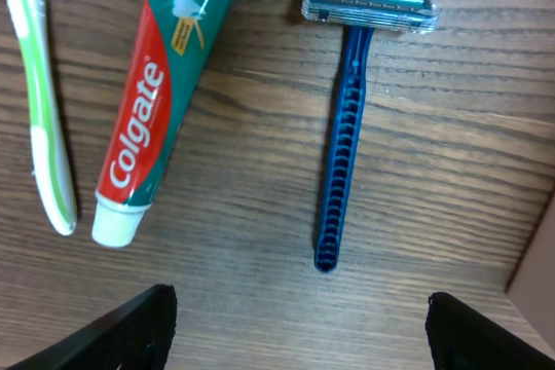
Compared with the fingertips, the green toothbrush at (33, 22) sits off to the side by 9.5 cm left.
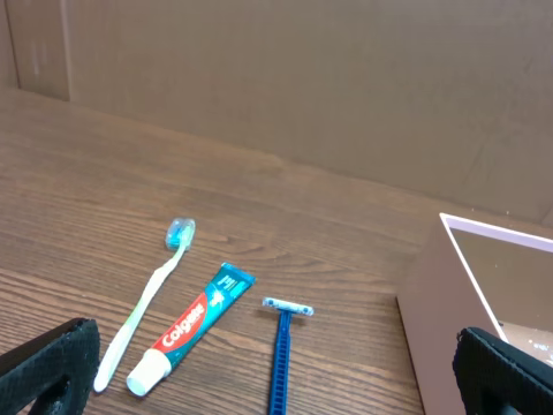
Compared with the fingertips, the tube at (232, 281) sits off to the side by 3.8 cm left.
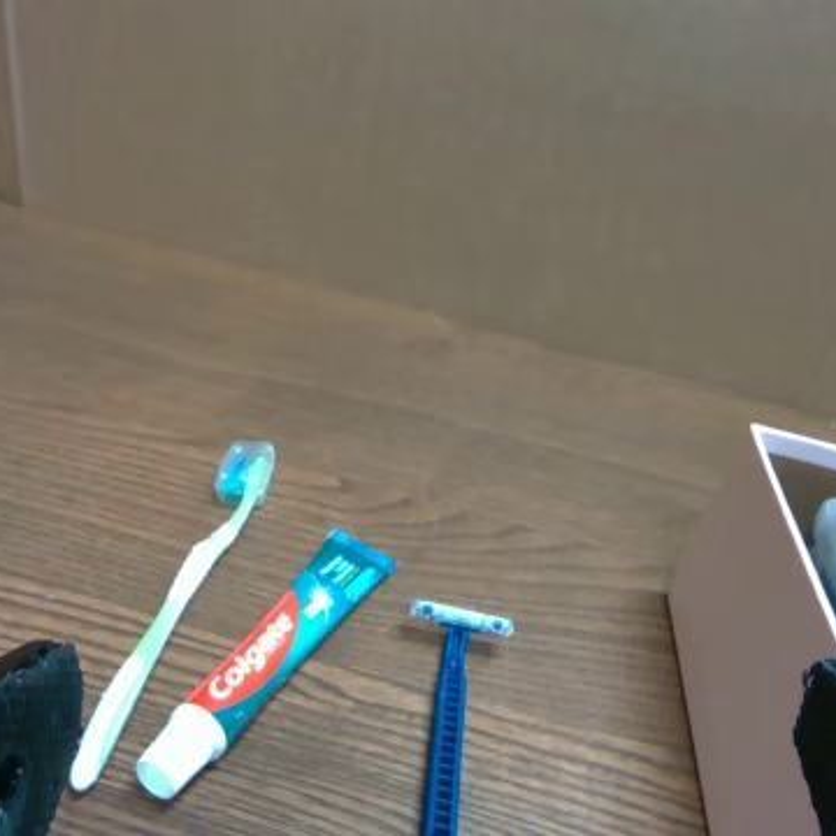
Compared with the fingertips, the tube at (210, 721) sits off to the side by 7.3 cm left.
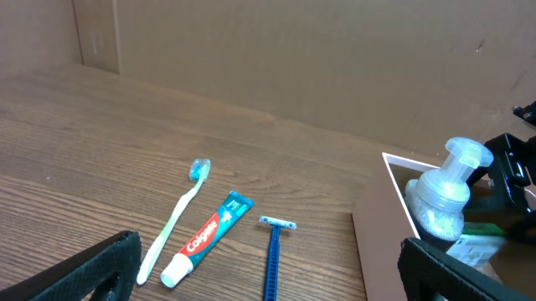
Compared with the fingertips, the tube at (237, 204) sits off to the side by 3.8 cm left.
